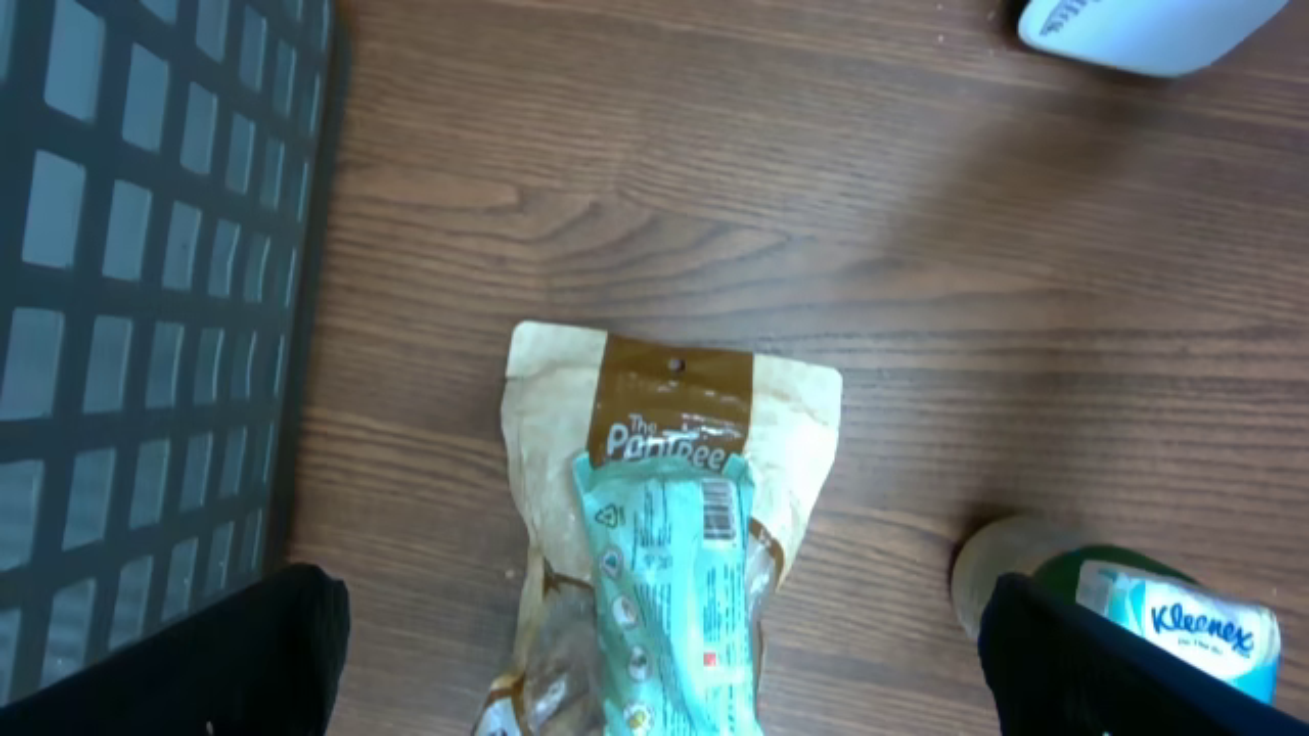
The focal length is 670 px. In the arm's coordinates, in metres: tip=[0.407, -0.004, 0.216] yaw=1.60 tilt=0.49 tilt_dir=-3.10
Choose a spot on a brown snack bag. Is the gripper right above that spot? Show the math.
Brown snack bag: pixel (675, 442)
Spot straight below the gripper: (656, 467)
Offset right in the image ≈ 0.008 m
Offset up in the image ≈ 0.010 m
Image right, in the arm's axes = (cos(yaw), sin(yaw)) = (cos(1.60), sin(1.60)) = (-0.029, 1.000)
Image up, in the arm's axes = (-sin(yaw), cos(yaw)) = (-1.000, -0.029)
Move = offset right · image right + offset up · image up = 0.008 · (-0.029, 1.000) + 0.010 · (-1.000, -0.029) = (-0.010, 0.008) m
New position = tip + move = (0.407, -0.004) + (-0.010, 0.008) = (0.397, 0.004) m
Length of the move = √((-0.010)² + 0.008²) = 0.013 m
Lined up (within 0.02 m)? 0.013 < 0.02, so yes
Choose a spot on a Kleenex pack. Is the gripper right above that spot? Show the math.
Kleenex pack: pixel (1175, 612)
Spot straight below the gripper: (656, 467)
Offset right in the image ≈ 0.161 m
Offset up in the image ≈ -0.036 m
Image right, in the arm's axes = (cos(yaw), sin(yaw)) = (cos(1.60), sin(1.60)) = (-0.029, 1.000)
Image up, in the arm's axes = (-sin(yaw), cos(yaw)) = (-1.000, -0.029)
Move = offset right · image right + offset up · image up = 0.161 · (-0.029, 1.000) + (-0.036) · (-1.000, -0.029) = (0.031, 0.162) m
New position = tip + move = (0.407, -0.004) + (0.031, 0.162) = (0.438, 0.158) m
Length of the move = √(0.031² + 0.162²) = 0.165 m
Lined up (within 0.02 m)? 0.165 ≥ 0.02, so no
